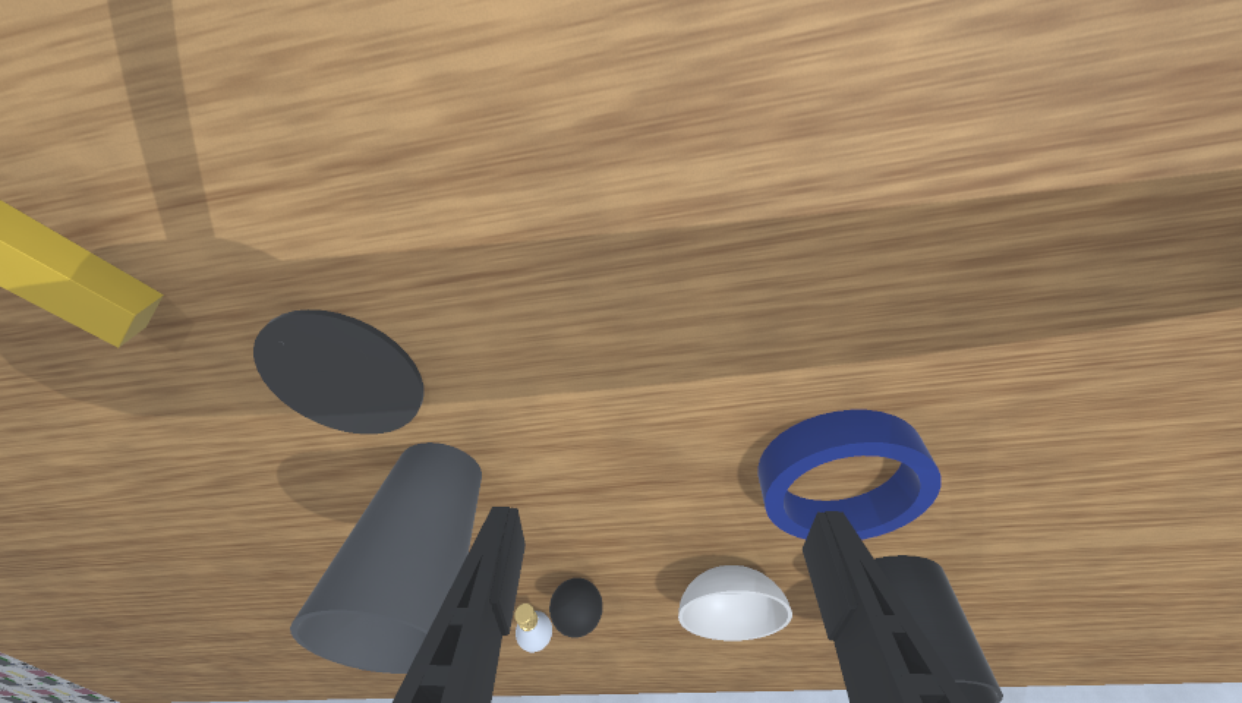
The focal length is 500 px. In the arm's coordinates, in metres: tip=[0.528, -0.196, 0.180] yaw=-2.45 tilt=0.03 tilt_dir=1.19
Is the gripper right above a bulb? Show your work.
Bulb: pixel (532, 629)
Going straight down, the gripper lands at: (656, 265)
Error right in the image ≈ -0.091 m
Error up in the image ≈ -0.341 m
Image right, in the arm's axes = (cos(yaw), sin(yaw)) = (cos(-2.45), sin(-2.45)) = (-0.770, -0.638)
Image up, in the arm's axes = (-sin(yaw), cos(yaw)) = (0.638, -0.770)
Move = error right × image right + error up × image up = -0.091 × (-0.770, -0.638) + (-0.341) × (0.638, -0.770) = (-0.147, 0.321) m
New position = tip + move = (0.528, -0.196) + (-0.147, 0.321) = (0.381, 0.125) m
Distance to move = √((-0.147)² + 0.321²) = 0.353 m
Lined up (within 0.02 m)? 0.353 ≥ 0.02, so no
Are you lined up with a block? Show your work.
Block: pixel (71, 280)
Going straight down, the gripper lands at: (656, 265)
Error right in the image ≈ -0.262 m
Error up in the image ≈ -0.003 m
Image right, in the arm's axes = (cos(yaw), sin(yaw)) = (cos(-2.45), sin(-2.45)) = (-0.770, -0.638)
Image up, in the arm's axes = (-sin(yaw), cos(yaw)) = (0.638, -0.770)
Move = error right × image right + error up × image up = -0.262 × (-0.770, -0.638) + (-0.003) × (0.638, -0.770) = (0.200, 0.169) m
New position = tip + move = (0.528, -0.196) + (0.200, 0.169) = (0.728, -0.027) m
Distance to move = √(0.200² + 0.169²) = 0.262 m
Lined up (within 0.02 m)? 0.262 ≥ 0.02, so no
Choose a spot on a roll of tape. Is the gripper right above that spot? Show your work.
Roll of tape: pixel (844, 441)
Going straight down, the gripper lands at: (656, 265)
Error right in the image ≈ 0.104 m
Error up in the image ≈ -0.091 m
Image right, in the arm's axes = (cos(yaw), sin(yaw)) = (cos(-2.45), sin(-2.45)) = (-0.770, -0.638)
Image up, in the arm's axes = (-sin(yaw), cos(yaw)) = (0.638, -0.770)
Move = error right × image right + error up × image up = 0.104 × (-0.770, -0.638) + (-0.091) × (0.638, -0.770) = (-0.138, 0.004) m
New position = tip + move = (0.528, -0.196) + (-0.138, 0.004) = (0.390, -0.192) m
Distance to move = √((-0.138)² + 0.004²) = 0.138 m
Lined up (within 0.02 m)? 0.138 ≥ 0.02, so no
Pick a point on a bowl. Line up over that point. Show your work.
Bowl: pixel (734, 608)
Going straight down, the gripper lands at: (656, 265)
Error right in the image ≈ 0.079 m
Error up in the image ≈ -0.314 m
Image right, in the arm's axes = (cos(yaw), sin(yaw)) = (cos(-2.45), sin(-2.45)) = (-0.770, -0.638)
Image up, in the arm's axes = (-sin(yaw), cos(yaw)) = (0.638, -0.770)
Move = error right × image right + error up × image up = 0.079 × (-0.770, -0.638) + (-0.314) × (0.638, -0.770) = (-0.261, 0.191) m
New position = tip + move = (0.528, -0.196) + (-0.261, 0.191) = (0.267, -0.005) m
Distance to move = √((-0.261)² + 0.191²) = 0.323 m
Lined up before moving (within 0.02 m)? 0.323 ≥ 0.02, so no
